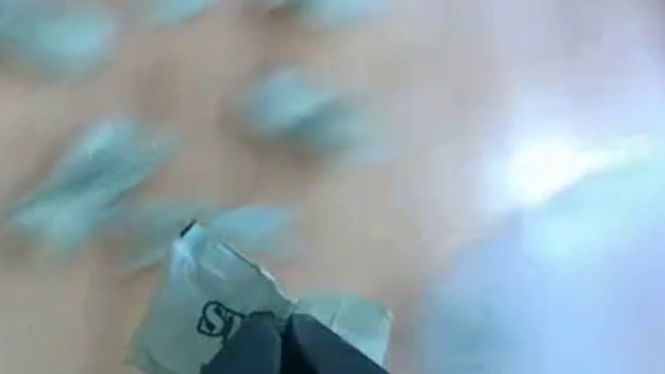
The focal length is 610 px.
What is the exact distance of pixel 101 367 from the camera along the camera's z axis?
0.179 meters

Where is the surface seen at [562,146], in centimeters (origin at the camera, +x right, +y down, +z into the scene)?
(12.6, -2.2, 37.1)

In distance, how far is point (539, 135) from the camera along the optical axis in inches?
14.32

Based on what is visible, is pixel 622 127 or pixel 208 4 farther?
pixel 622 127

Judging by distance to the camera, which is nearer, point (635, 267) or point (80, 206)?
point (80, 206)

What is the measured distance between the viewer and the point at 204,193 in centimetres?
22.8

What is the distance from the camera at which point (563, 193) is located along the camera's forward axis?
1.156 ft

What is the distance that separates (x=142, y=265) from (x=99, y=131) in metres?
0.053

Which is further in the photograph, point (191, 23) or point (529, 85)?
point (529, 85)

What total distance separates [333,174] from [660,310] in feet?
0.674

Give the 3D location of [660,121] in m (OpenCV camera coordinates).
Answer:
(0.212, -0.041, 0.446)

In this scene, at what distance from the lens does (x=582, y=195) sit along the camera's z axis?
0.361 metres

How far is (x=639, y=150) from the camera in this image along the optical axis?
0.414 meters

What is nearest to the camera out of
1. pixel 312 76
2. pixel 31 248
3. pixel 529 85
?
pixel 31 248

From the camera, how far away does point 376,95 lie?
0.305m

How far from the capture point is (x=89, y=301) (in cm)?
18.6

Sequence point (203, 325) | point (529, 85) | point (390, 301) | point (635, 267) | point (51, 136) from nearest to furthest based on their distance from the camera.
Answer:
point (203, 325)
point (51, 136)
point (390, 301)
point (635, 267)
point (529, 85)

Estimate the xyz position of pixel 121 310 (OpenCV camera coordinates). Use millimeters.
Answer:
(-69, 40, 191)

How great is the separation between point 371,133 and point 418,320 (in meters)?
0.088

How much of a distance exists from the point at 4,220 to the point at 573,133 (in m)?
0.316

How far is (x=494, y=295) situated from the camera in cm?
28.8

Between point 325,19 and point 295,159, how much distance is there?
87 mm

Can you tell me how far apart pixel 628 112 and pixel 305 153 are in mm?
259
